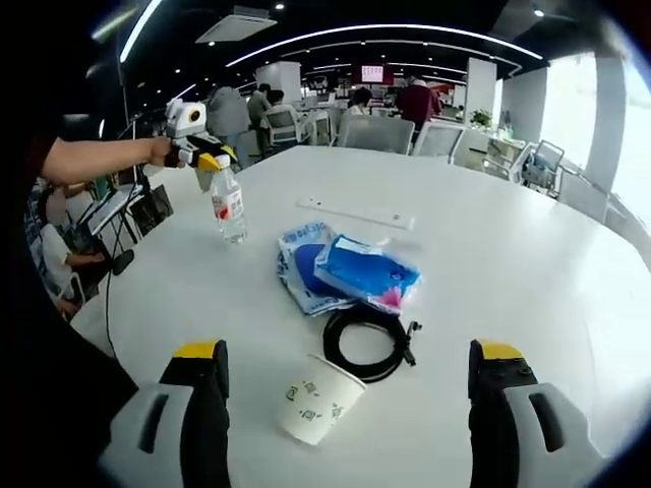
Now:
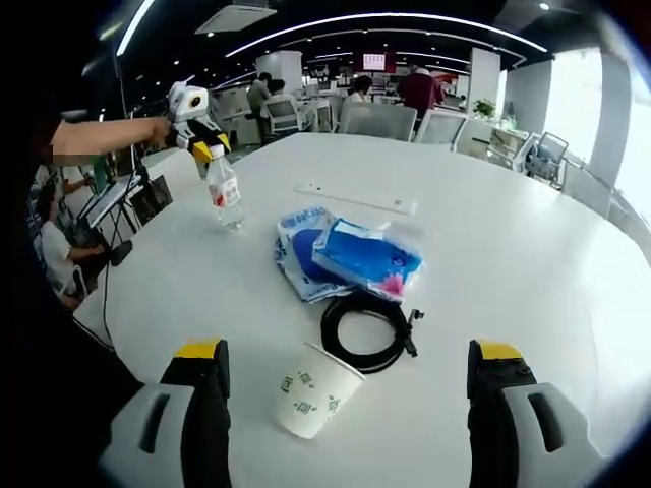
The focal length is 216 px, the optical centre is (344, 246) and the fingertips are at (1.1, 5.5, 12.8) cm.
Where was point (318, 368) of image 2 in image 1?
[321, 377]
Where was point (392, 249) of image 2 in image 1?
[391, 264]
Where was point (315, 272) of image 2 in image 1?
[318, 287]
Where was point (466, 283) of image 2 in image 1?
[463, 294]
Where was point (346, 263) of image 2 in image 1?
[347, 278]
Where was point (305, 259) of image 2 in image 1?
[307, 274]
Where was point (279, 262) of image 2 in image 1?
[281, 276]
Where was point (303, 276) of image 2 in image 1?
[305, 290]
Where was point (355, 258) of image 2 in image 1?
[356, 274]
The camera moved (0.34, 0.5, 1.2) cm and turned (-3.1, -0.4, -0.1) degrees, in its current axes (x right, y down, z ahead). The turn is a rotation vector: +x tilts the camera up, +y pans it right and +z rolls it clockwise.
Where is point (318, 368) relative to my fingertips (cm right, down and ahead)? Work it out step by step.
Match in image 1: (321, 377)
Lens distortion: too large to triangulate
Estimated depth ≈ 16.4 cm
Right of the camera ≈ -2.2 cm
Down from the camera ≈ 10.5 cm
Offset = (right, down, depth) - fingertips = (-2.2, 10.5, 16.4) - (1.1, 5.5, 12.8) = (-3.3, 5.0, 3.6) cm
Between the fingers? no
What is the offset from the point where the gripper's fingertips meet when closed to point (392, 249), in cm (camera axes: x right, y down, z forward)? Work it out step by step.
Match in image 1: (391, 264)
Lens distortion: small
Corrected for the turn = (391, 264) rotated by (3.1, 0.4, 0.1) degrees = (392, 252)
Shift in y = 252 - 249 = 3 px, too small to triangulate
Estimated depth ≈ 28.7 cm
Right of the camera = (x - centre x) · depth / focal length = (392 - 344) · 28.7 / 216 = 6.4 cm
Down from the camera = (y - centre y) · depth / focal length = (249 - 246) · 28.7 / 216 = 0.4 cm
Offset = (right, down, depth) - fingertips = (6.4, 0.4, 28.7) - (1.1, 5.5, 12.8) = (5.3, -5.1, 15.9) cm
Between the fingers? no
